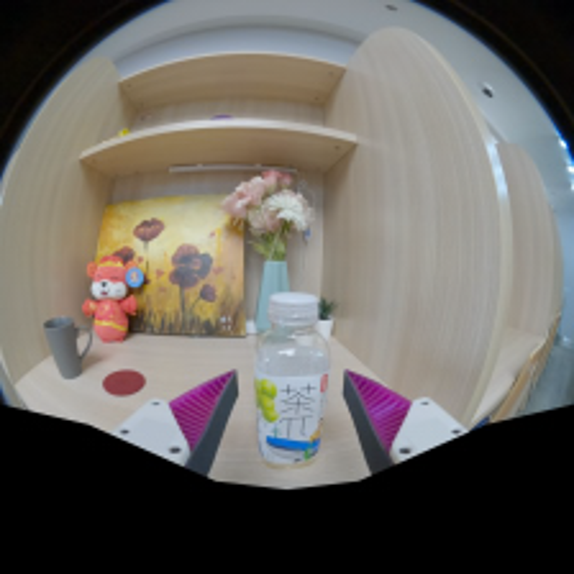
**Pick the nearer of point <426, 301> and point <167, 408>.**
point <167, 408>

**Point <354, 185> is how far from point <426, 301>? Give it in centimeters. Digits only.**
32

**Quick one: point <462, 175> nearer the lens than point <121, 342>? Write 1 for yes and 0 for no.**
1

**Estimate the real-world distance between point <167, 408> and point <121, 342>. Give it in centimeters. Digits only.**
52

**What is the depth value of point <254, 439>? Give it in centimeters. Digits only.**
22

